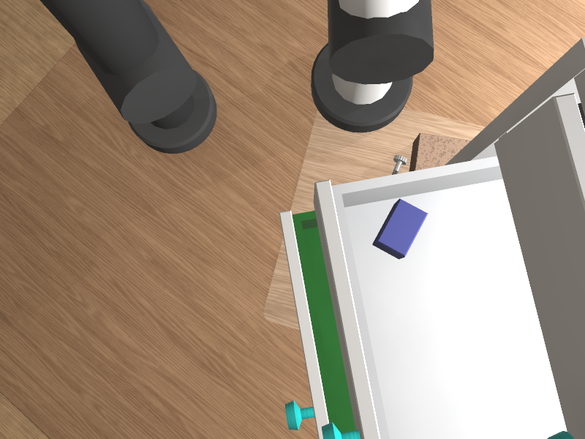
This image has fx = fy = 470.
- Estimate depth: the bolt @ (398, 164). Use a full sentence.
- The estimated depth of the bolt @ (398, 164) from the camera is 65.1 centimetres.
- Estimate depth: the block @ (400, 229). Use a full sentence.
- The estimated depth of the block @ (400, 229) from the camera is 40.0 centimetres.
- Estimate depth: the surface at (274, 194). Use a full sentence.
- The estimated depth of the surface at (274, 194) from the camera is 66.6 centimetres.
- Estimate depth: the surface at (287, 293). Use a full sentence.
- The estimated depth of the surface at (287, 293) from the camera is 64.2 centimetres.
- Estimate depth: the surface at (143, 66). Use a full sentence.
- The estimated depth of the surface at (143, 66) from the camera is 48.2 centimetres.
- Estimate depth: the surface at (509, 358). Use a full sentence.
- The estimated depth of the surface at (509, 358) from the camera is 40.9 centimetres.
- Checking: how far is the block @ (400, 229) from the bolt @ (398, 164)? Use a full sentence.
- The bolt @ (398, 164) lies at a distance from the block @ (400, 229) of about 27.1 centimetres.
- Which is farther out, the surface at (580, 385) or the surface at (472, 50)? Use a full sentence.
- Between the surface at (580, 385) and the surface at (472, 50), the one lying at greater depth is the surface at (472, 50).
